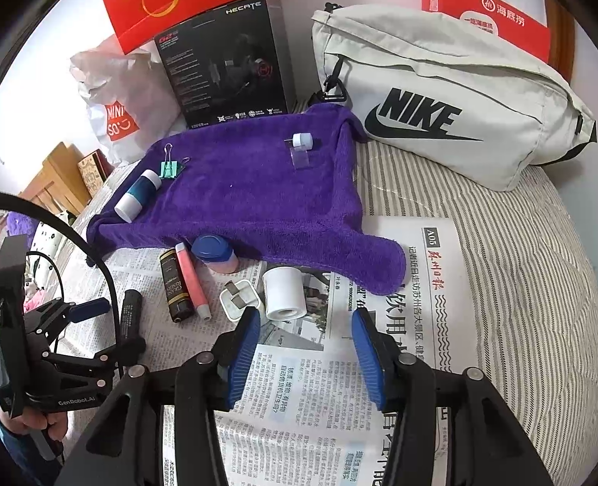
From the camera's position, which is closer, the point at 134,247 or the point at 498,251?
the point at 498,251

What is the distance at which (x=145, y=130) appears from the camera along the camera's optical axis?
0.346 meters

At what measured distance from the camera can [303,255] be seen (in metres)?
0.184

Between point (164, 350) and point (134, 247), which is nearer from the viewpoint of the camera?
point (164, 350)

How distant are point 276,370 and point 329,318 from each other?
0.177 ft

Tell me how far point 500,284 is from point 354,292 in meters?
0.139

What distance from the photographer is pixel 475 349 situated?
12.8 cm

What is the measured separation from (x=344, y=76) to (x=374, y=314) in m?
0.264

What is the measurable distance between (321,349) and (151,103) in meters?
0.471

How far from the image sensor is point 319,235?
0.550ft

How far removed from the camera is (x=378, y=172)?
255 millimetres

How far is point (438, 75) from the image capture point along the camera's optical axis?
0.174 m

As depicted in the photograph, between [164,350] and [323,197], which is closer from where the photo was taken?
[164,350]

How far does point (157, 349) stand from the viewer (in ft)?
0.545

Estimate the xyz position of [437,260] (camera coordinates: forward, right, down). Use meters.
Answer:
(0.172, 0.114, 0.013)

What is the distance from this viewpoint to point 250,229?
0.179 meters

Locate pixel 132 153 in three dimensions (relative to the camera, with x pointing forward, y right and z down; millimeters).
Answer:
(381, -351, -191)

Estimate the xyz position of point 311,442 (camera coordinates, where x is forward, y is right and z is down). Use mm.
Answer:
(106, 7, 121)

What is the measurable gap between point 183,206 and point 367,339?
26.1cm

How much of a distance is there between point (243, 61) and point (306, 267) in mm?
340

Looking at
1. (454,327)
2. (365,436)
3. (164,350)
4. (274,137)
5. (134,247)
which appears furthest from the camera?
(274,137)

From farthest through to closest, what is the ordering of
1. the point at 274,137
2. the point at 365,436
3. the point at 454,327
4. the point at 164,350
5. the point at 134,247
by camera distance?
the point at 274,137 > the point at 134,247 > the point at 164,350 > the point at 454,327 > the point at 365,436

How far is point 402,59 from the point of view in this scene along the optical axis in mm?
194
